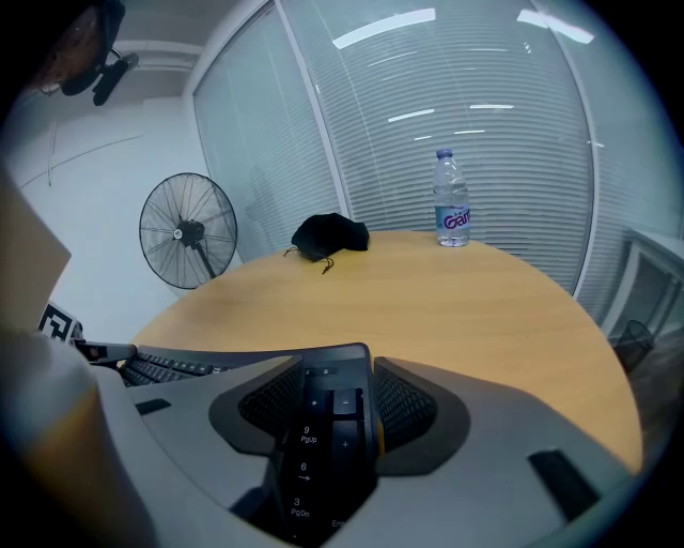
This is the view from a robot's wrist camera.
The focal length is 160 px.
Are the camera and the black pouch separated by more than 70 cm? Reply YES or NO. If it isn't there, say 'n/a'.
NO

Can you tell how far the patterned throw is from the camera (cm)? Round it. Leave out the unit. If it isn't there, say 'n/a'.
n/a

